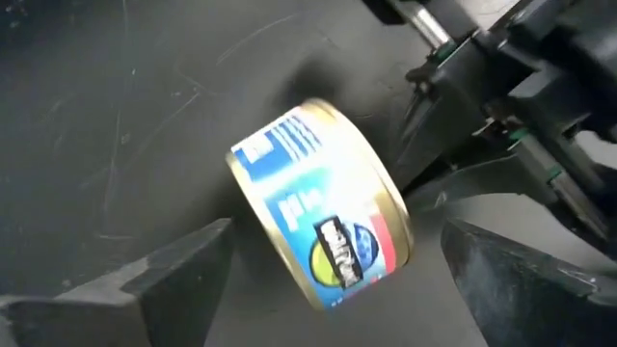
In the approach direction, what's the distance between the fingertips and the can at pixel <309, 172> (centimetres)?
approx. 0.7 cm
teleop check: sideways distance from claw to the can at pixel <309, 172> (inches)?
0.4 in to the left
